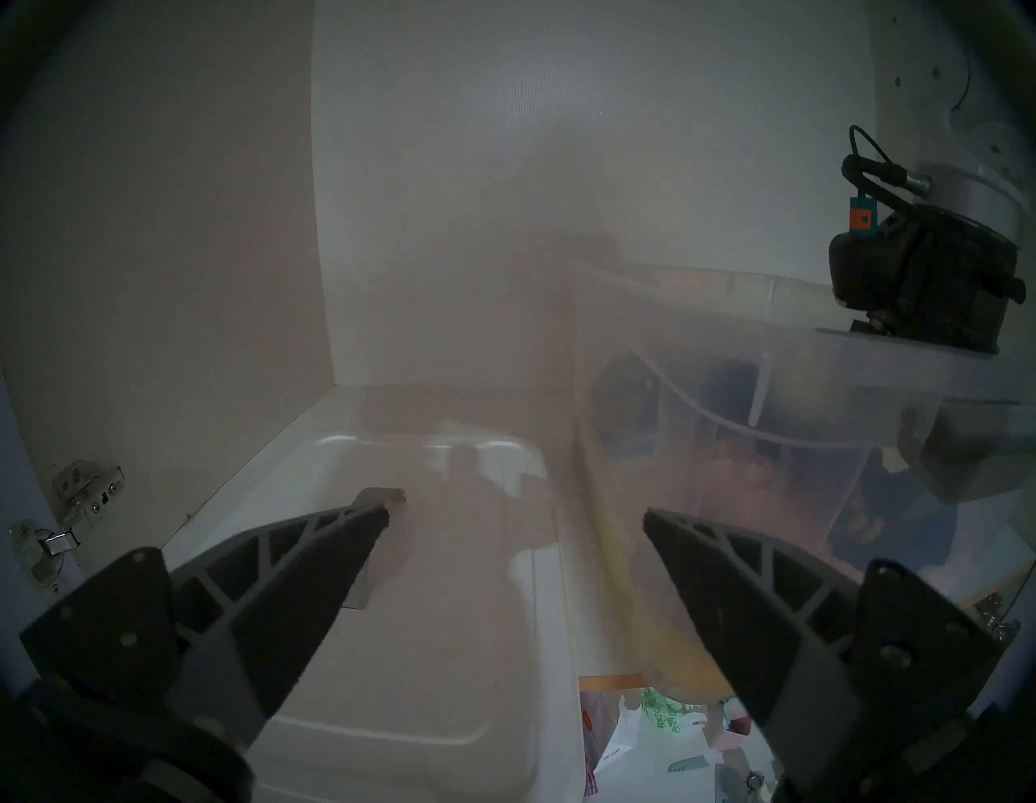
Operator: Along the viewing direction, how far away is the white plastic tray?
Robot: Around 216mm.
